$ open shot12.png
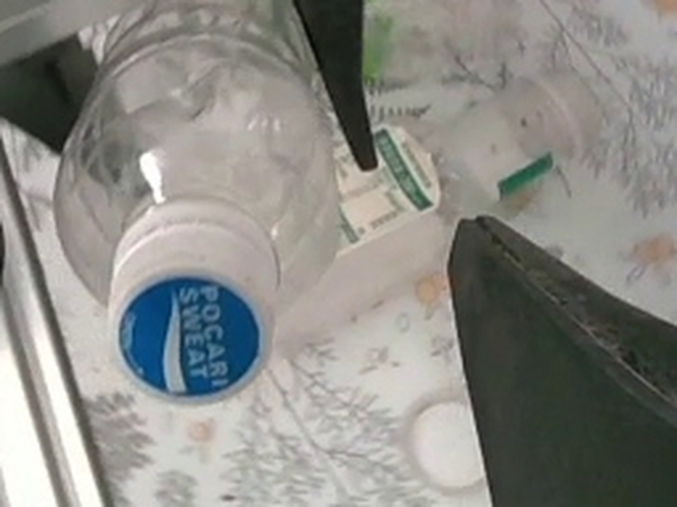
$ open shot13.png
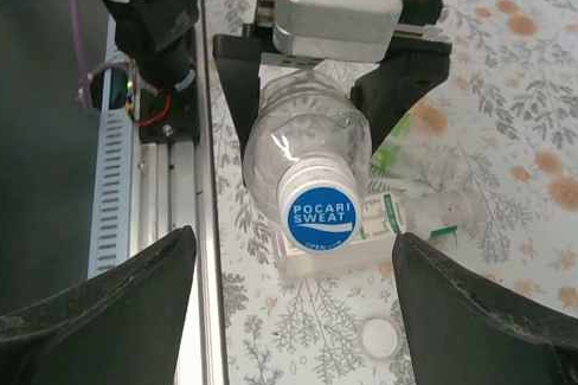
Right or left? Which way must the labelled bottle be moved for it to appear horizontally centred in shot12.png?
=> right
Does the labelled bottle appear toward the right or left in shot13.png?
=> right
